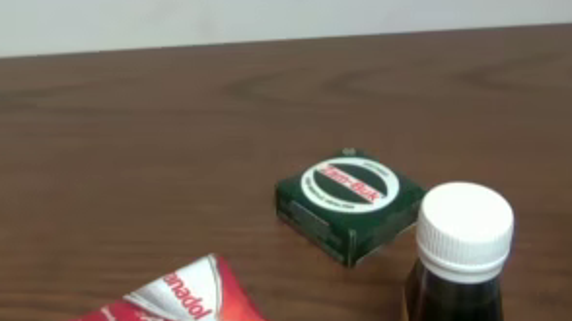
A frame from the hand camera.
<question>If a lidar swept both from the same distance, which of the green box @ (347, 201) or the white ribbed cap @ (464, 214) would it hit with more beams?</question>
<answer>the green box</answer>
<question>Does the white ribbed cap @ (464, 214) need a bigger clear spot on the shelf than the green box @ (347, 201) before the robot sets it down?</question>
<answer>no</answer>
